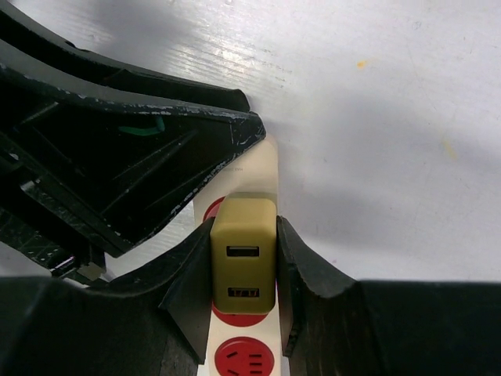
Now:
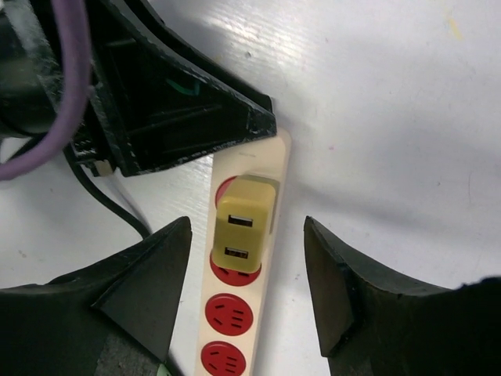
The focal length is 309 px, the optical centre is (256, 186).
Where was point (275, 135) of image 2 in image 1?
moved
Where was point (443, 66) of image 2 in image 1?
[456, 185]
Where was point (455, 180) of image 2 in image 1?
hidden
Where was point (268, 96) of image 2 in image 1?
moved
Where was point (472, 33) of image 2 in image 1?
[484, 152]
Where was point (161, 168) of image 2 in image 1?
moved
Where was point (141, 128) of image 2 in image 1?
moved
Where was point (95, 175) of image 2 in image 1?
moved
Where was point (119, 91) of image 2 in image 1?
moved
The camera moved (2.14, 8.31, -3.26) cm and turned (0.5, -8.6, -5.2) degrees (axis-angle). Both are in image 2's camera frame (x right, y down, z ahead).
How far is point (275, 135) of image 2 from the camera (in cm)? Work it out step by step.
Same point in image 1: it moved, so can't triangulate
Estimated depth: about 18.2 cm
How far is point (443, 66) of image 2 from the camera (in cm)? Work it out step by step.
Same point in image 1: (456, 185)
Lens distortion: small
Without the rotation = (456, 185) rotated by (-0.5, 8.6, 5.2) degrees = (529, 210)
Parallax in y = 210 - 66 = 144 px
Pixels from centre = 210 - 186 = 24 px
Depth = (focal length * move down - pixels from centre * move ahead) / parallax = (309 * 8.31 - 24 * (-3.26)) / 144 = (2567.79 - (-78.24)) / 144 = 2646.03 / 144 = 18.4 cm
